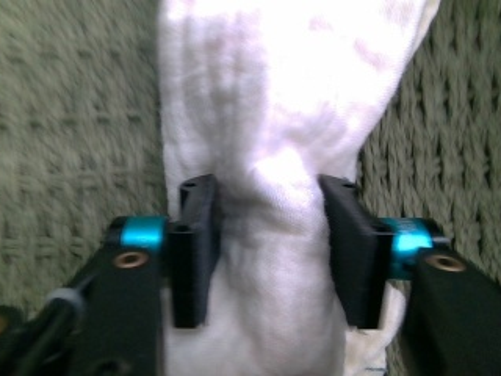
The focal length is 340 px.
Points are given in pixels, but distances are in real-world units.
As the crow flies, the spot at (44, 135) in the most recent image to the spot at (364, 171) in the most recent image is 11 cm.
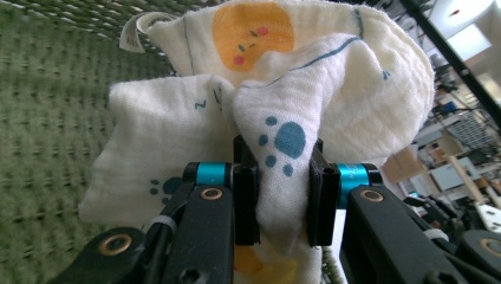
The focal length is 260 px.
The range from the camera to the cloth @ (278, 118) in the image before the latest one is 9 cm.
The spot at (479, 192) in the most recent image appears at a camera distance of 358 cm.
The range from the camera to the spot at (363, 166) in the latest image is 8 cm.
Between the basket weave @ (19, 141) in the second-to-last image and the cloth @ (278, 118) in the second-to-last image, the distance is 9 cm.
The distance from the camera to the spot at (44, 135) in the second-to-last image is 11 cm.
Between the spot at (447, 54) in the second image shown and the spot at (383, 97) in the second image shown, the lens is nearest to the spot at (383, 97) in the second image shown.
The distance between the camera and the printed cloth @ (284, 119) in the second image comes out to 9 cm.
